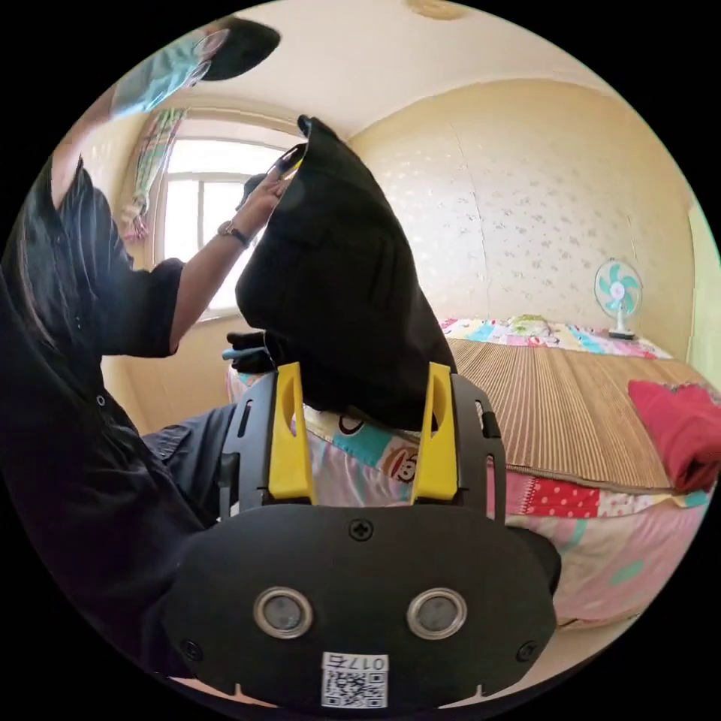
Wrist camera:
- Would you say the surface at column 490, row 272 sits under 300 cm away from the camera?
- yes
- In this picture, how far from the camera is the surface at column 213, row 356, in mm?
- 1537 mm
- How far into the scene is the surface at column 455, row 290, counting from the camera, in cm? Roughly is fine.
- 190 cm
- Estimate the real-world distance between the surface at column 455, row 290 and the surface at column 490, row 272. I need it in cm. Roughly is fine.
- 39 cm
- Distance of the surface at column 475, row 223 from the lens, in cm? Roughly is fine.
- 154 cm
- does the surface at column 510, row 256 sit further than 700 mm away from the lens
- yes
